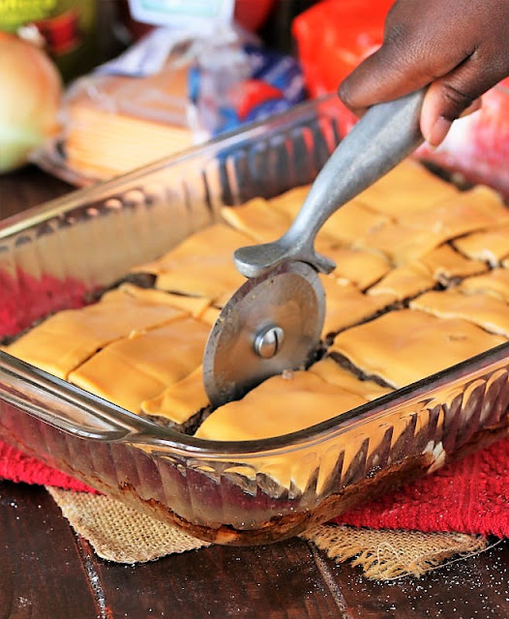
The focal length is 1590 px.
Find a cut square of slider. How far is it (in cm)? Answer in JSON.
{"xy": [143, 363], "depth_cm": 80.7}
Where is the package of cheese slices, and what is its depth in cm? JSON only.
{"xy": [166, 101], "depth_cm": 109.7}
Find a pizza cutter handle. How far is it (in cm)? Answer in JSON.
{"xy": [342, 183], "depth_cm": 76.4}
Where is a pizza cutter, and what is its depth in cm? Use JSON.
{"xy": [293, 261], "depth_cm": 76.5}
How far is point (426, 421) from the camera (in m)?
0.742
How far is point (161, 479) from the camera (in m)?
0.721
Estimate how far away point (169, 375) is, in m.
0.799
